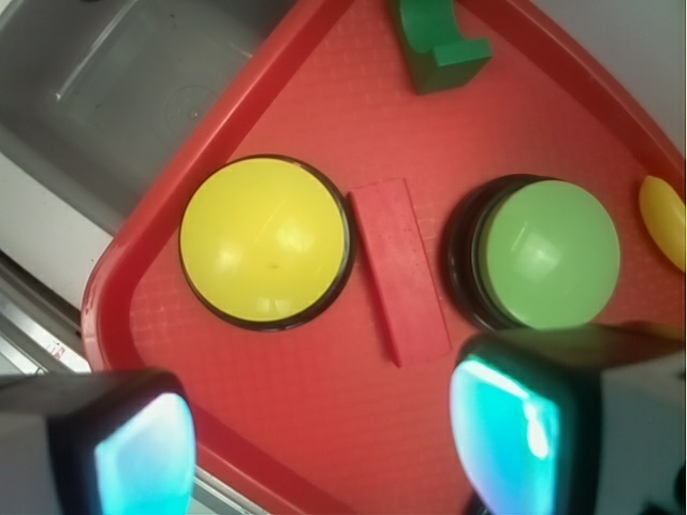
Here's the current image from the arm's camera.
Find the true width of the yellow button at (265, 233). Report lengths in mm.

Close to 73 millimetres.

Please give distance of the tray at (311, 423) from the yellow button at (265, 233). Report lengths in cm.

~10.5 centimetres

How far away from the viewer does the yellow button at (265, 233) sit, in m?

0.149 metres or so.

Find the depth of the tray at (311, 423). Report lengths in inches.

Depth: 7.3 inches.

